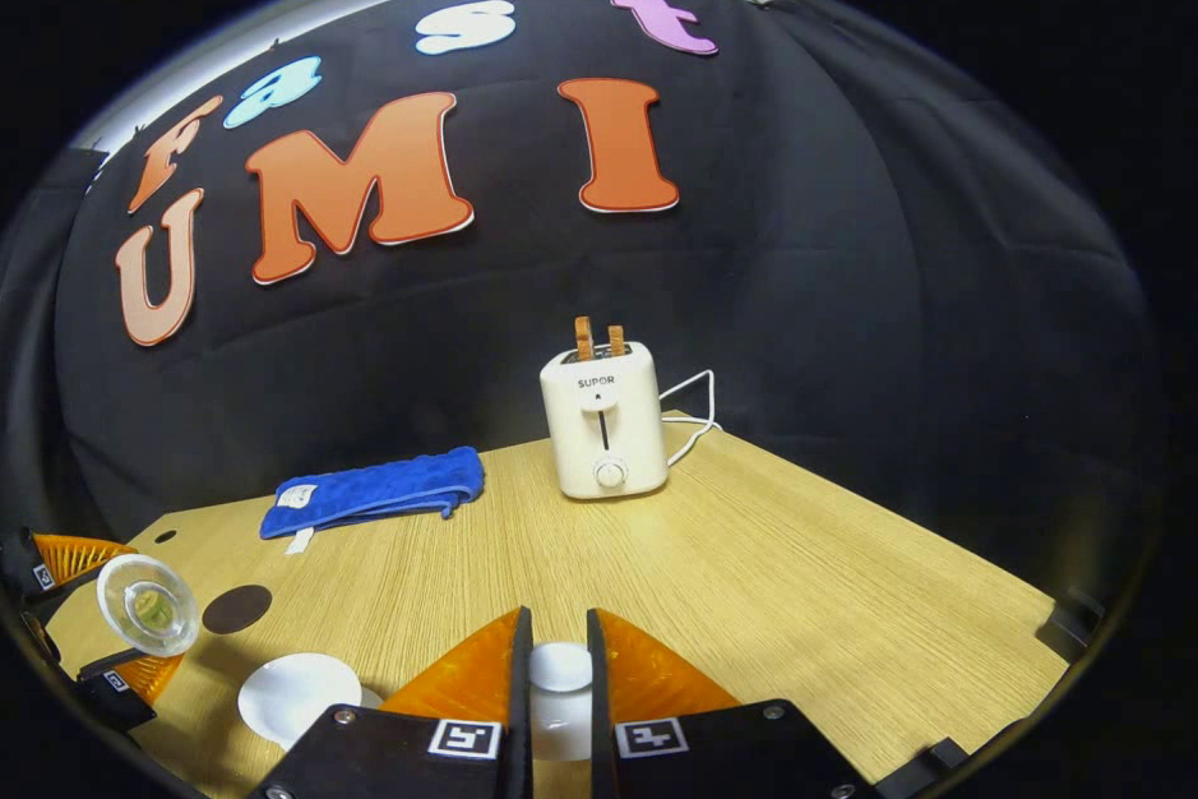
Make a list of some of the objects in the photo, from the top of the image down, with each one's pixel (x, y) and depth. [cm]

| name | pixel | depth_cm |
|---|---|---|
| orange letter | [401, 148] | 45.7 |
| white toaster | [604, 415] | 41.0 |
| blue towel | [445, 481] | 51.9 |
| dark round coaster | [236, 609] | 29.1 |

